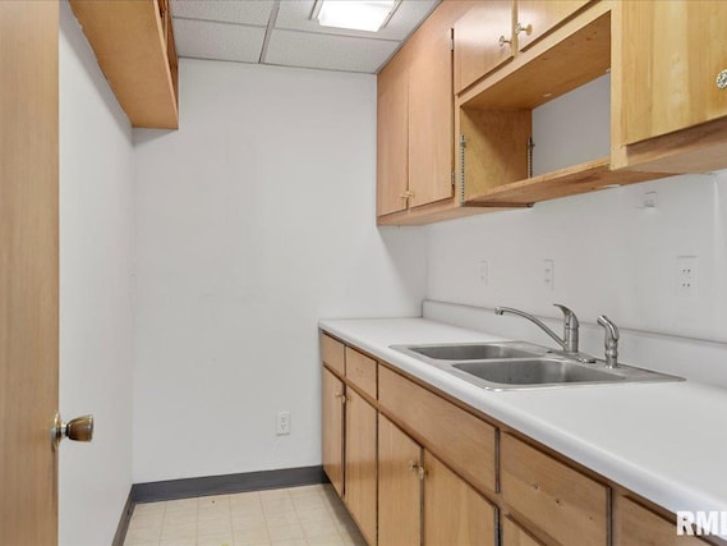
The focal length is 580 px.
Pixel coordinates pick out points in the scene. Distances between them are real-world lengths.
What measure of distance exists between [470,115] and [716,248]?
101 cm

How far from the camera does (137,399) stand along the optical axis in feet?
9.41

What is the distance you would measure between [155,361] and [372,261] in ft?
4.07

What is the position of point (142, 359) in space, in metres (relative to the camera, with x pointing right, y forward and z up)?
(-1.10, 2.87, -0.43)

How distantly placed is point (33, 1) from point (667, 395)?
138 centimetres

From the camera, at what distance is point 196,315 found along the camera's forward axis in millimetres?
2950

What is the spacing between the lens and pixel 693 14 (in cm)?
105

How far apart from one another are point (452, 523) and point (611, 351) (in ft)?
2.09

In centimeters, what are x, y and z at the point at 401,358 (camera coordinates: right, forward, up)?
(12, 176, -26)

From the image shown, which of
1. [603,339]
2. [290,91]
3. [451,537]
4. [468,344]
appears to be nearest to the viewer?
[451,537]

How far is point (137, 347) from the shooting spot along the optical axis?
9.40 feet

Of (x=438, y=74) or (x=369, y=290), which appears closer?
(x=438, y=74)

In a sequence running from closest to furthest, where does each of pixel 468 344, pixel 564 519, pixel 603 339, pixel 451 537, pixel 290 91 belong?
pixel 564 519, pixel 451 537, pixel 603 339, pixel 468 344, pixel 290 91

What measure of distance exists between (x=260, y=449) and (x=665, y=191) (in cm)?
232

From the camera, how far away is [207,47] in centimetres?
277

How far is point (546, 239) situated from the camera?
214cm

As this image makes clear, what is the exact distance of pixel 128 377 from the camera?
2706mm

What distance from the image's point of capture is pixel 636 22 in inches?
46.8

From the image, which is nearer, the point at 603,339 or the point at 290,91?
the point at 603,339

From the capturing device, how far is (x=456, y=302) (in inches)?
114

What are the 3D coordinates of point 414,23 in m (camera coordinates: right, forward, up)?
(0.22, 2.51, 1.09)

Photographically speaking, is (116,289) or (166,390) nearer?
(116,289)

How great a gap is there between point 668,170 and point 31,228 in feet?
4.32
